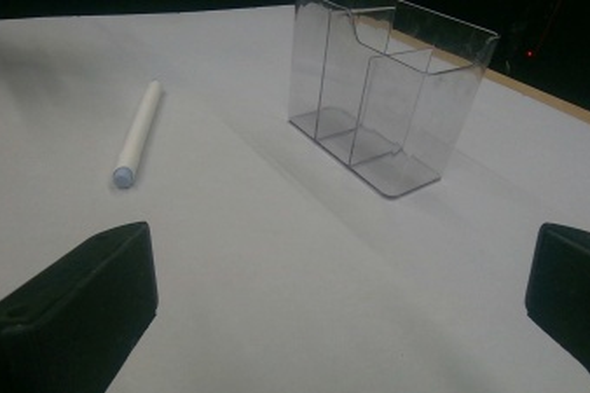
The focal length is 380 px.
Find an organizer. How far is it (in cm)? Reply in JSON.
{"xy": [390, 63], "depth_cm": 21.2}
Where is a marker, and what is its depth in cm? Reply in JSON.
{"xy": [124, 173], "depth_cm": 23.1}
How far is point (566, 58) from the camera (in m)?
1.682
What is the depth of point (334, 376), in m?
0.157
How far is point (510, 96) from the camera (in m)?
0.427
